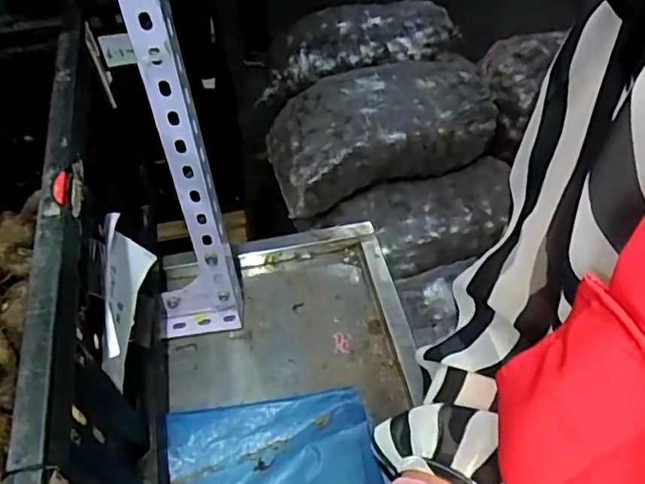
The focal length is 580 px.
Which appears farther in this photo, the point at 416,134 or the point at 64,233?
the point at 416,134

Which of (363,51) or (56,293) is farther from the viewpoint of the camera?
(363,51)

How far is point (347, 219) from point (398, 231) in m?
0.127

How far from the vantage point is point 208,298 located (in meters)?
0.582

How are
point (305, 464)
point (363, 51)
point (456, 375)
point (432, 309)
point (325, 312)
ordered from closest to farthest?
1. point (456, 375)
2. point (305, 464)
3. point (325, 312)
4. point (432, 309)
5. point (363, 51)

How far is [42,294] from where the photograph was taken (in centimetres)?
29.9

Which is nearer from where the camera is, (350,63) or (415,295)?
(415,295)

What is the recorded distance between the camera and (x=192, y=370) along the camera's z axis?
54.0cm

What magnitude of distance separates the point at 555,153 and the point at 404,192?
111.0cm

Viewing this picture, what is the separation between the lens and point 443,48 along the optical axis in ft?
5.157

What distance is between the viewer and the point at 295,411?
49.2 centimetres

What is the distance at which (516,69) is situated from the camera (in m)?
1.370

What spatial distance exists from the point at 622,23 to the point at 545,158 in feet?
0.238

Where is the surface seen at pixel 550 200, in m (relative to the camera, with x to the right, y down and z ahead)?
(0.107, -0.019, 0.270)

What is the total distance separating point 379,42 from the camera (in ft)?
4.904

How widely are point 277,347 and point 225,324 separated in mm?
60

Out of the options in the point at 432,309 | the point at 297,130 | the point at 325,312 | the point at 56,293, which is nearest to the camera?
the point at 56,293

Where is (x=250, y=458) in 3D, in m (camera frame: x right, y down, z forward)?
(-0.059, 0.179, 0.477)

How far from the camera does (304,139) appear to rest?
4.232ft

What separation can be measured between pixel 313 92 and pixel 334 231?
2.674 feet

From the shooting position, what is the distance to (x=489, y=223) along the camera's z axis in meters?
1.323

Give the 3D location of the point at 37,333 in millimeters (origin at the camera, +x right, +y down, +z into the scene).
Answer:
(-141, 45, 286)

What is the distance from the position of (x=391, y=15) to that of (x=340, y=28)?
0.457 ft
